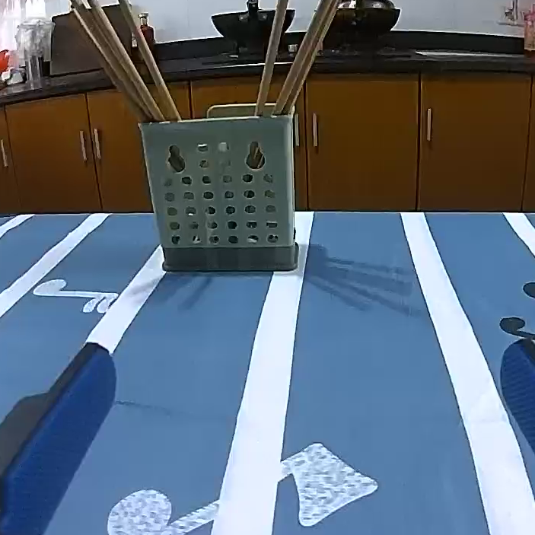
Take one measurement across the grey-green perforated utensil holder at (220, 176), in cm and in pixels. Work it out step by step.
True span ≈ 13.0 cm
Opposite edges: (151, 191), (293, 186)
Span in the image = √((293 − 151)² + (191 − 186)²) = 142 px
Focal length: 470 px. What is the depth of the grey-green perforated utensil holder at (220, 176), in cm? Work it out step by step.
Distance from the camera = focal length × true span / span in the image = 470 × 13.0 / 142 = 43.0 cm
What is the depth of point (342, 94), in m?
1.504
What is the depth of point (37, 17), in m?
1.837
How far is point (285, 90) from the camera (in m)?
0.362
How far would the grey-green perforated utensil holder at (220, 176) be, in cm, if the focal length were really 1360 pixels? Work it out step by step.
Distance from the camera = focal length × true span / span in the image = 1360 × 13.0 / 142 = 124.5 cm
